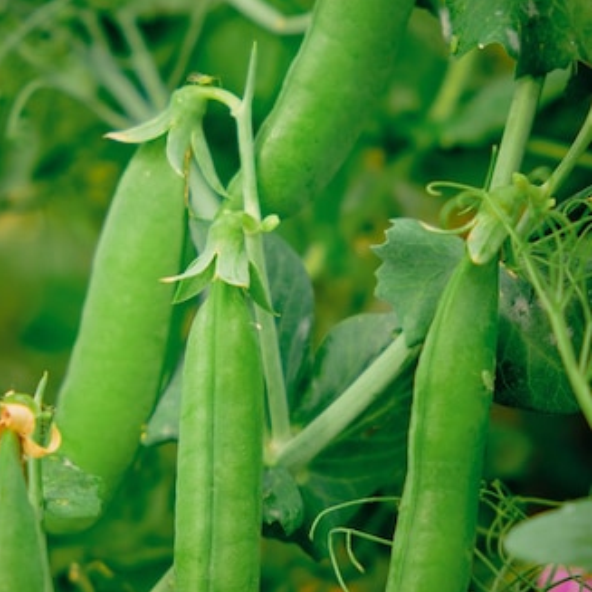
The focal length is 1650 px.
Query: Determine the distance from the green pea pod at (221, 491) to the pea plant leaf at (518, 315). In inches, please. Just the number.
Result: 2.4
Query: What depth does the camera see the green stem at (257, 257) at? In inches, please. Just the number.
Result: 10.6
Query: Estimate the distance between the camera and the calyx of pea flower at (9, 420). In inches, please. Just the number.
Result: 9.9
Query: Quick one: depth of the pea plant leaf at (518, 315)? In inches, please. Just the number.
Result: 10.8
